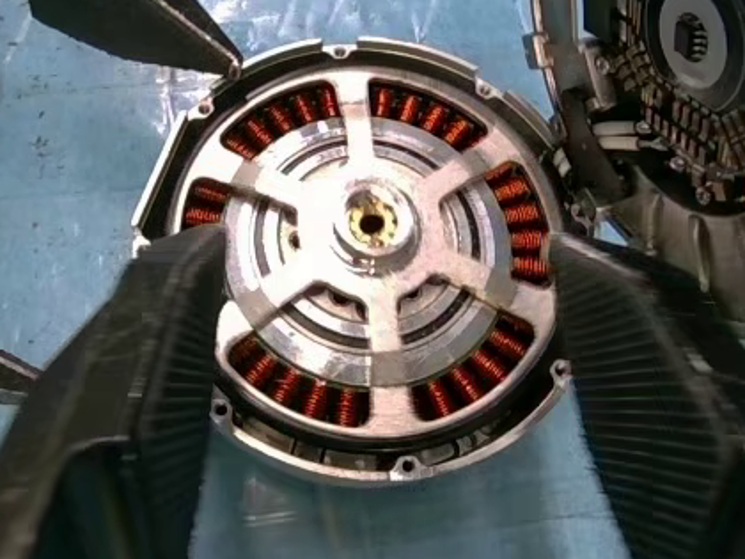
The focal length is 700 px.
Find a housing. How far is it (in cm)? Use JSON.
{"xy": [368, 286], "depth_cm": 13.7}
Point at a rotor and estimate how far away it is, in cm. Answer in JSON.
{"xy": [364, 224], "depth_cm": 14.3}
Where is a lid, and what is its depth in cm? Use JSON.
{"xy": [710, 39], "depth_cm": 10.1}
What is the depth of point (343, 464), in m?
0.12
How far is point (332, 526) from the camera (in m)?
0.14
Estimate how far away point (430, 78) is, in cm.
15.7
